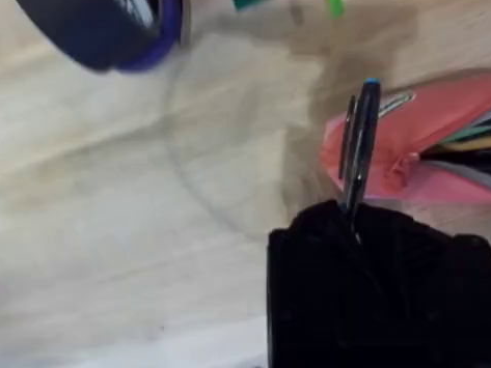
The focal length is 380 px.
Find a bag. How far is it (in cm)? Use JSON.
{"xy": [414, 172], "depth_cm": 29.9}
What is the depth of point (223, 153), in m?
0.373
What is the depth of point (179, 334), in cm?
43.0
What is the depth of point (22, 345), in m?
0.455
